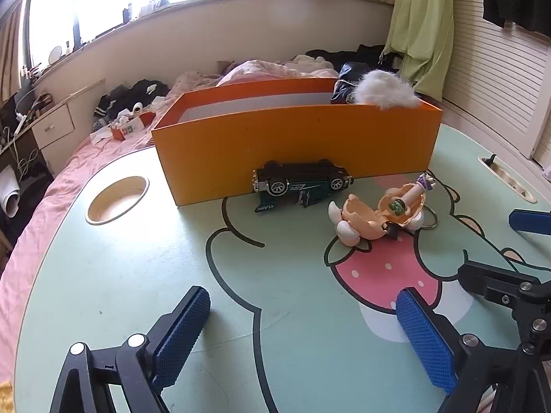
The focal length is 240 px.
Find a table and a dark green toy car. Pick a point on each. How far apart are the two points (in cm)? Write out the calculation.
Table: at (119, 273), depth ≈ 12.5 cm
Dark green toy car: at (300, 186), depth ≈ 15.7 cm
Offset across the image ≈ 13.6 cm
Depth offset = 15.7 − 12.5 = 3.2 cm
Total distance = √(offset across the image² + depth offset²) = √(13.6² + 3.2²) = 14.0 cm
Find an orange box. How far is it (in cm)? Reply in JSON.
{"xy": [299, 149], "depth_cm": 16.6}
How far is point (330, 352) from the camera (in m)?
0.10
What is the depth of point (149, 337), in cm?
6.5
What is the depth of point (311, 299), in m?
0.12
